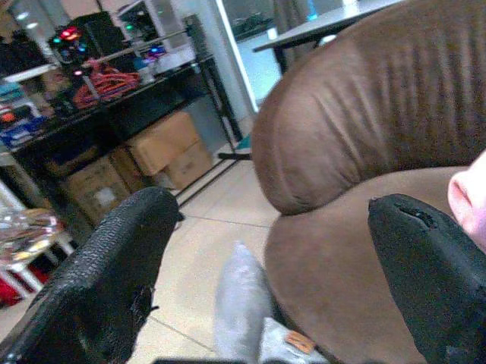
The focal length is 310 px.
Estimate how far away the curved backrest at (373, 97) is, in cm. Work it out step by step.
Real size ≈ 36.6 cm
Edge pixels: (353, 26), (395, 170)
Size in pixels = √((395 − 353)² + (170 − 26)²) = 150 px
Distance = focal length × real size ÷ size in pixels = 310 × 36.6 ÷ 150 = 75.6 cm
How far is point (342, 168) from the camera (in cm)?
72.8
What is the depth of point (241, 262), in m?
0.67
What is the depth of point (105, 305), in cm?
6.2
